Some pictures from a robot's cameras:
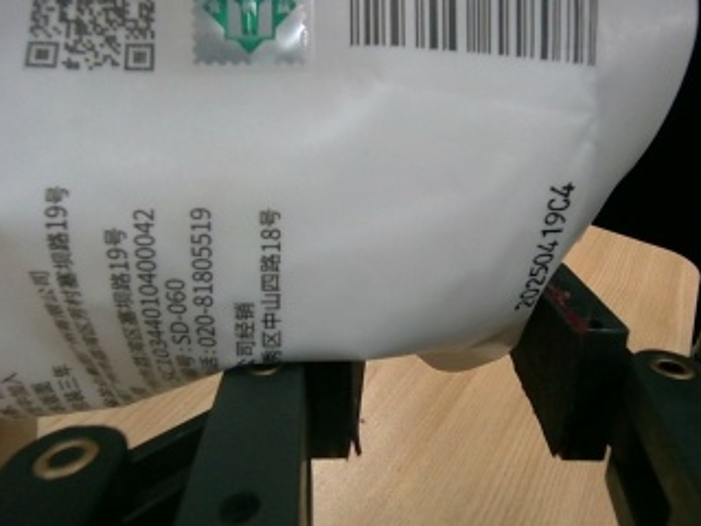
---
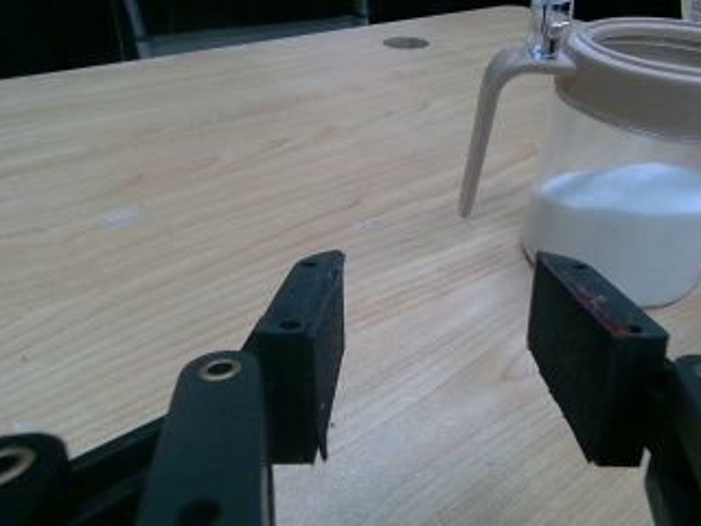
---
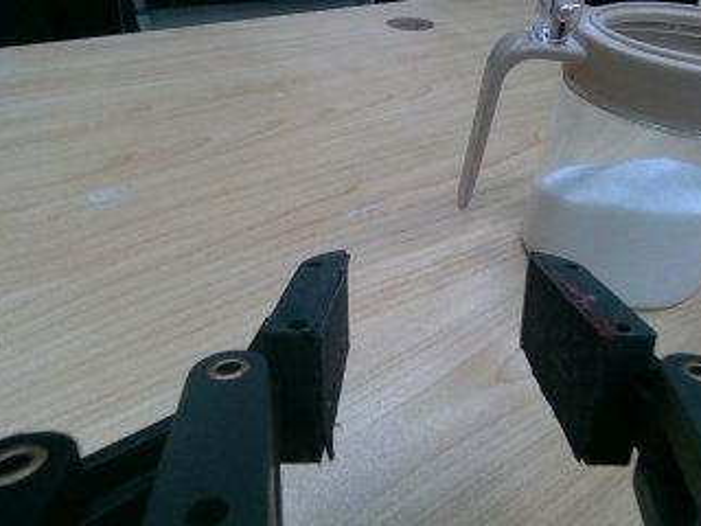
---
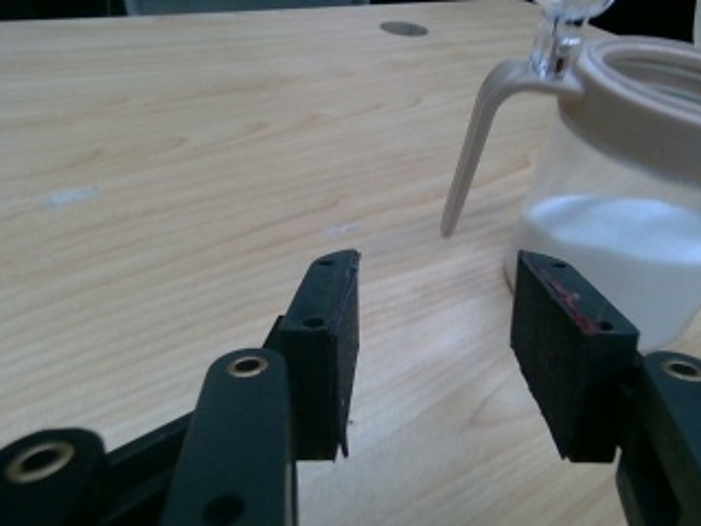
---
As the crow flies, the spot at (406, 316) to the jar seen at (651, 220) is 9.2 cm.
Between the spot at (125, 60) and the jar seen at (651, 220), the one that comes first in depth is the jar seen at (651, 220).
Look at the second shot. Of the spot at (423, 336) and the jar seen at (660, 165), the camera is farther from the spot at (423, 336).
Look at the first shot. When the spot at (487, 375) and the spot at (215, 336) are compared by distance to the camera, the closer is the spot at (215, 336).
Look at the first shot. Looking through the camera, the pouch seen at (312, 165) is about 6.2 cm away.
